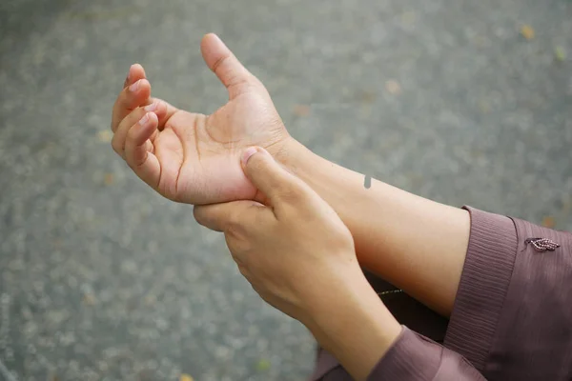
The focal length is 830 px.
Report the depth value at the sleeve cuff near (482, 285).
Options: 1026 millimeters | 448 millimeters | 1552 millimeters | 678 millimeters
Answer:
678 millimeters
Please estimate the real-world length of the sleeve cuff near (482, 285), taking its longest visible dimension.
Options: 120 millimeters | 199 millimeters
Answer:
120 millimeters
